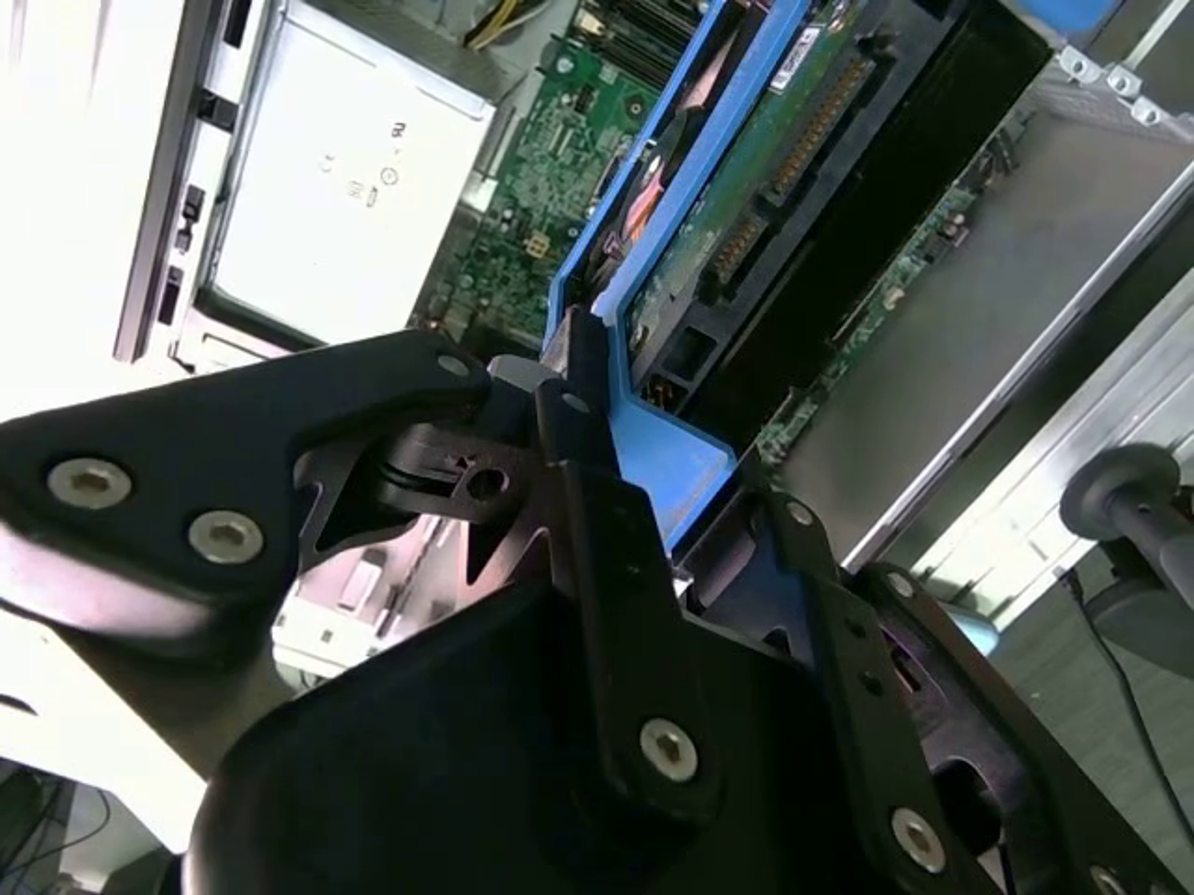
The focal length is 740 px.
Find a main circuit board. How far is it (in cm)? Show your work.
Position in the image: (569, 148)
Edges: (483, 325), (611, 65)
Apparent size = √((611 − 483)² + (325 − 65)²) = 290 px
Real size ≈ 16.1 cm
Distance = focal length × real size ÷ apparent size = 740 × 16.1 ÷ 290 = 41.1 cm
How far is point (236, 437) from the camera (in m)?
0.077
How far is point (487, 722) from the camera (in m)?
0.066
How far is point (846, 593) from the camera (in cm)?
10.2
